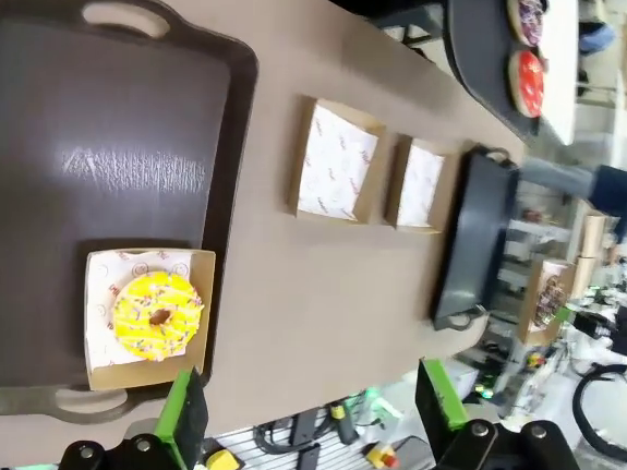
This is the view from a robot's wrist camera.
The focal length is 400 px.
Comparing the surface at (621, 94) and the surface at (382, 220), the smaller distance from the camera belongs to the surface at (382, 220).
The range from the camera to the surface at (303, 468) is 87.7 centimeters.
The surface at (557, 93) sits 117.3 centimeters from the camera.
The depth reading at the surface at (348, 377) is 65.0 centimeters.
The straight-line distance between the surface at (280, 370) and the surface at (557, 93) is 132.9 centimeters.
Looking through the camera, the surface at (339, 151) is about 51.0 centimeters away.
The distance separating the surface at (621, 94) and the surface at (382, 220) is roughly 357.4 centimeters.
